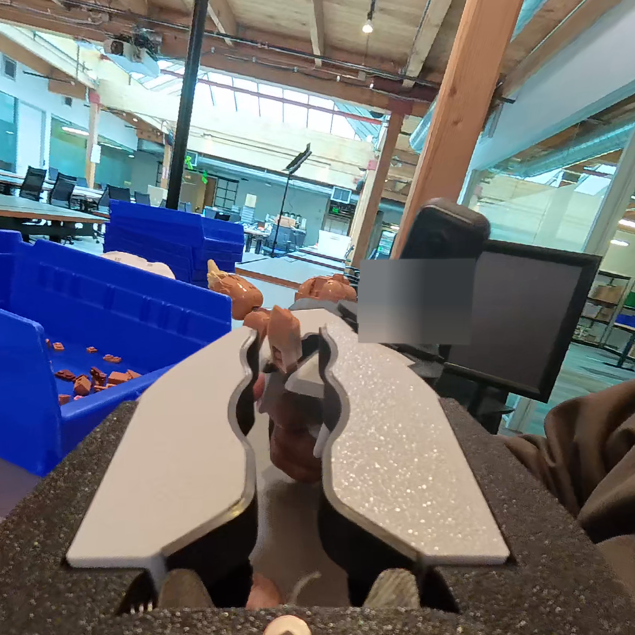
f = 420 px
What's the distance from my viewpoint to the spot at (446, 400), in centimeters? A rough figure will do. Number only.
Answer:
9
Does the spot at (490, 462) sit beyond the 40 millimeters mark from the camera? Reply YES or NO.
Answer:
YES
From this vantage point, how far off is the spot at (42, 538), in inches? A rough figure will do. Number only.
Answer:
2
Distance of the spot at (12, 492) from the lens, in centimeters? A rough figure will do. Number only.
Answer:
22
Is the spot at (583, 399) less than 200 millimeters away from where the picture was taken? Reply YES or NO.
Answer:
NO
